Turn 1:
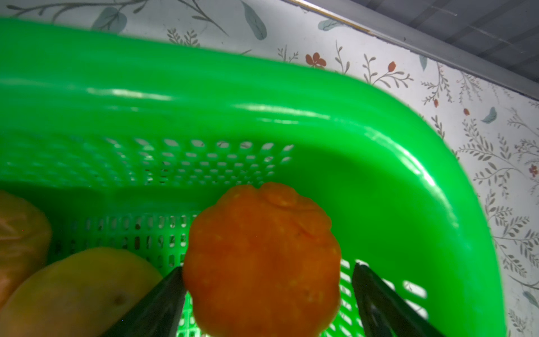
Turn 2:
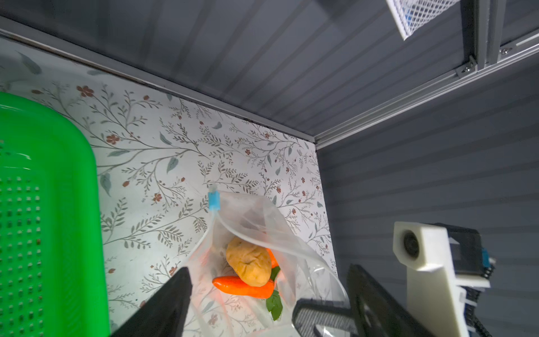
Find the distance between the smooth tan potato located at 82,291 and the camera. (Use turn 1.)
71 millimeters
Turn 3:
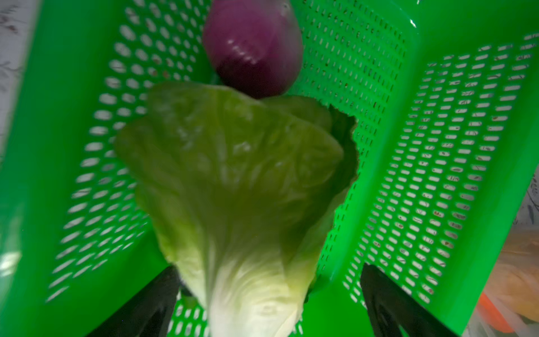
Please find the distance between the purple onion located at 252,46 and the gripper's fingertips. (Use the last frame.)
121 millimeters
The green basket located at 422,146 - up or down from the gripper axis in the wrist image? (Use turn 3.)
up
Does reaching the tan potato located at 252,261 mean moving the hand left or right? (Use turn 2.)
left
